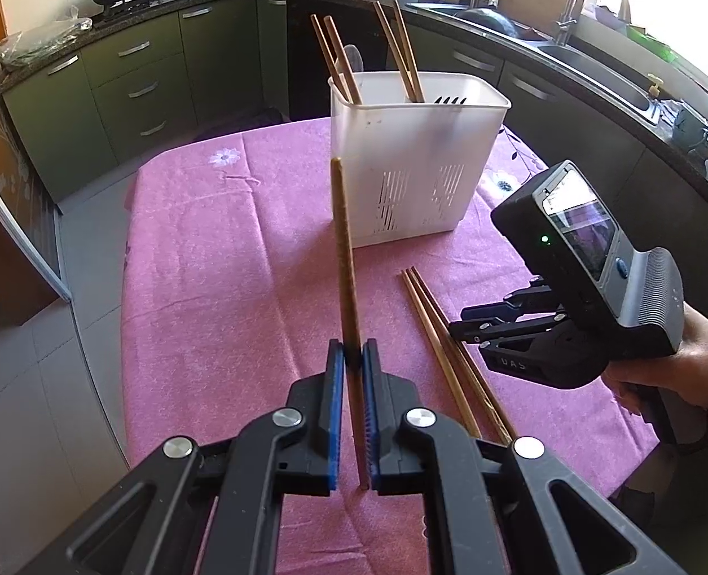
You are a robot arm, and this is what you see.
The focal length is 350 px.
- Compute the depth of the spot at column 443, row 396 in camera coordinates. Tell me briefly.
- It's about 265 mm away.
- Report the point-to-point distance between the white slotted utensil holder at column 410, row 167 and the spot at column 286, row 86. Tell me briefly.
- About 1542 mm.
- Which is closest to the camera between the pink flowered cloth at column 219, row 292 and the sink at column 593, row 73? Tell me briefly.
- The pink flowered cloth is closer to the camera.
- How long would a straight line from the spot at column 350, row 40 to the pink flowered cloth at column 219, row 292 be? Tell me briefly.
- That's roughly 1124 mm.
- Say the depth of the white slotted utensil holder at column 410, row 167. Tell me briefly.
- I'd estimate 269 mm.
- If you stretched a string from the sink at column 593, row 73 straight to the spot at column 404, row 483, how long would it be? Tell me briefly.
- approx 1261 mm
